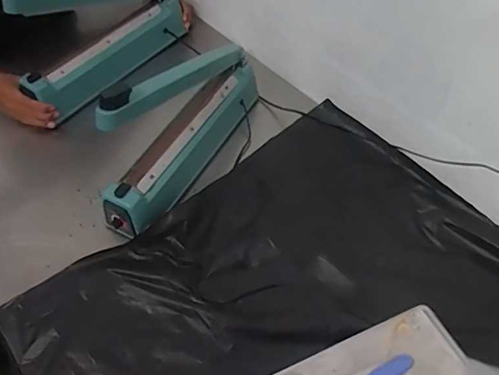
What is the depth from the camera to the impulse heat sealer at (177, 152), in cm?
74.8
